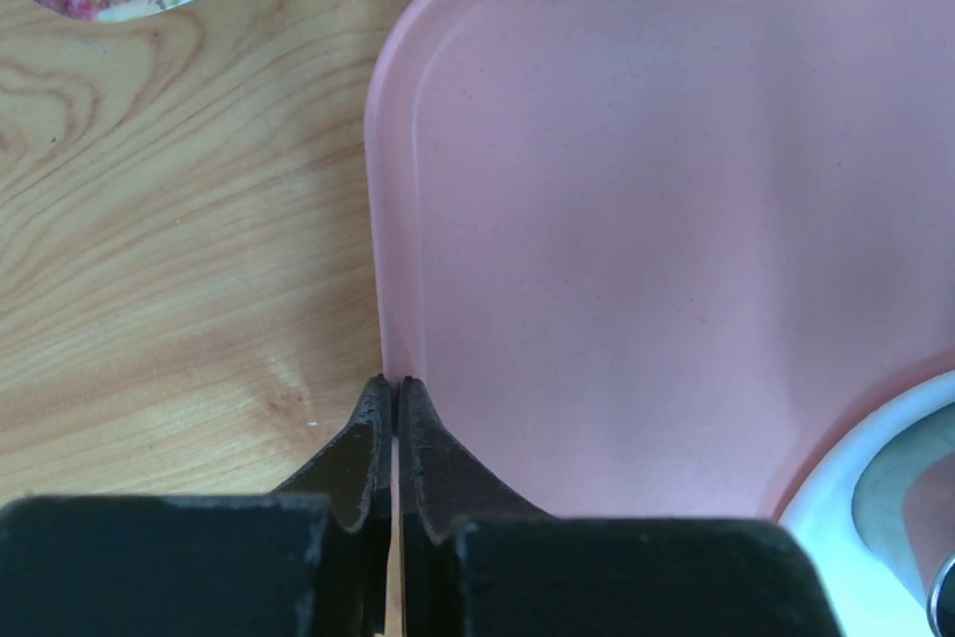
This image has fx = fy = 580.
(1) Distance of the pink tray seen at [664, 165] from the gripper fingertips? Give it in m.
Solution: 0.08 m.
